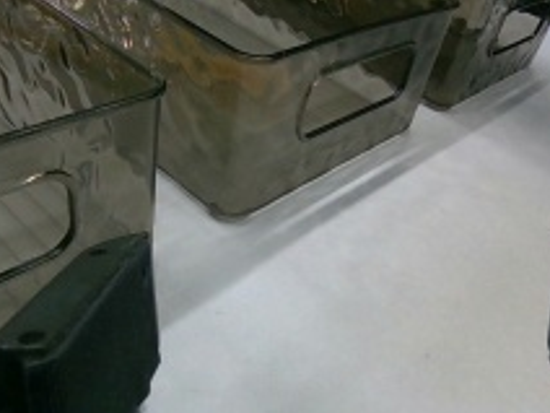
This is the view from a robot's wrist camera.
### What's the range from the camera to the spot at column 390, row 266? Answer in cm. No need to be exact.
24 centimeters

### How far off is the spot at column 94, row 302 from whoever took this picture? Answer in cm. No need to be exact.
8 centimeters

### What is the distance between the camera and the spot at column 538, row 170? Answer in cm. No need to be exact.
32 centimeters

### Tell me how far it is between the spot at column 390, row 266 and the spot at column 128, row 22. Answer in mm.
147 millimeters

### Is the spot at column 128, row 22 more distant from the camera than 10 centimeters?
yes

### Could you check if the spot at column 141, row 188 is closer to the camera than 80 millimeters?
no

